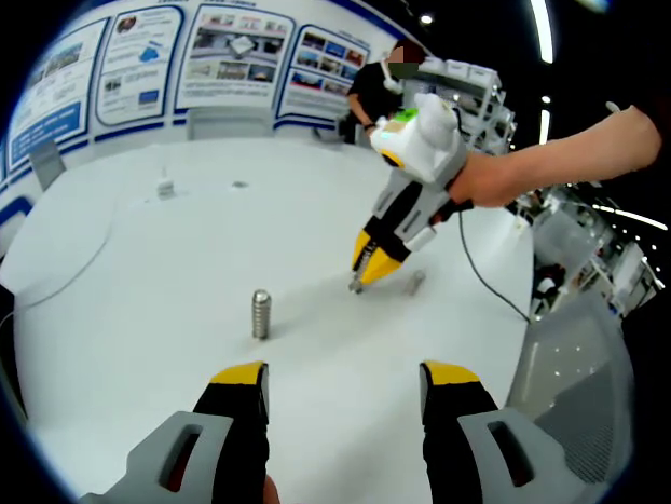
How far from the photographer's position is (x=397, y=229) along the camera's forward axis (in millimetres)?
227

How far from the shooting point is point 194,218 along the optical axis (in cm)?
31.8

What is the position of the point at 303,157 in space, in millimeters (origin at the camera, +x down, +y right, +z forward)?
(-339, -114, 765)

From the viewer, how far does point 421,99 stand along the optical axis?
0.150 m

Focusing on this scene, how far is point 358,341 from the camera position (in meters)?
0.220

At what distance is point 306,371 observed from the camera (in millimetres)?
181

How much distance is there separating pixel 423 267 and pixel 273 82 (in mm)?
2203

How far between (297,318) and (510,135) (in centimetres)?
381.2

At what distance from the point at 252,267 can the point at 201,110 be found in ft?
2.935

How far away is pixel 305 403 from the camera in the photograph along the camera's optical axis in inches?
6.14

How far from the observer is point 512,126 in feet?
7.377

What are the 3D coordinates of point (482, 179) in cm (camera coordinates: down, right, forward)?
(-7.2, 14.4, 18.3)

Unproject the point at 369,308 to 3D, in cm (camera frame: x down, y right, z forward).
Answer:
(6.6, 4.0, 26.2)

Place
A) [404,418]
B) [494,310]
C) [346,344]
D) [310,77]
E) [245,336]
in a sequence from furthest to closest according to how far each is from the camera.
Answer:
[310,77]
[494,310]
[346,344]
[245,336]
[404,418]

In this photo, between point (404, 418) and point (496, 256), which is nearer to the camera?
point (404, 418)

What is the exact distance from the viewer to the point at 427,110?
0.474 ft

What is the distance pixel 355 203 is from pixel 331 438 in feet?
1.500

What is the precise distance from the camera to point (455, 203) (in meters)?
0.200

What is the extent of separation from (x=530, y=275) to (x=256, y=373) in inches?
28.19

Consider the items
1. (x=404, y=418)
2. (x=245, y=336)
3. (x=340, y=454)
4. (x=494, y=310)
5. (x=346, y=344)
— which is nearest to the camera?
(x=340, y=454)

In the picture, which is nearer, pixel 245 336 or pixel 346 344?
pixel 245 336

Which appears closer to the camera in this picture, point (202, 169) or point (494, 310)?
point (494, 310)

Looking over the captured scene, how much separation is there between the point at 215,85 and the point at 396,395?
2232 millimetres
